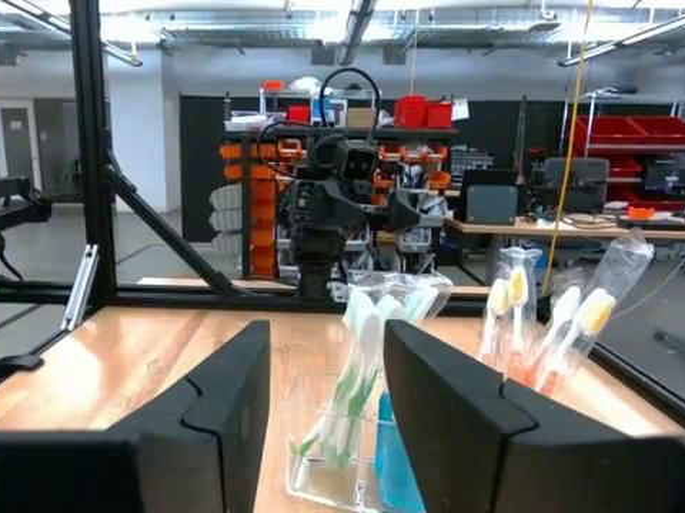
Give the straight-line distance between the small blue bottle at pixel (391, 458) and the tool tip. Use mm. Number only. 265
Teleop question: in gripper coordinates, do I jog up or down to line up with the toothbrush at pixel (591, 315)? down
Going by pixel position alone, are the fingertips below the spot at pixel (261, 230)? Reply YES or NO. YES
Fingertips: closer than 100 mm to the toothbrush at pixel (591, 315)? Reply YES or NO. NO
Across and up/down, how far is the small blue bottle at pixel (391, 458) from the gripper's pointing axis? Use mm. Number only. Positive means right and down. [67, 196]
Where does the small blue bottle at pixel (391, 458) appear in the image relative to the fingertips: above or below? below
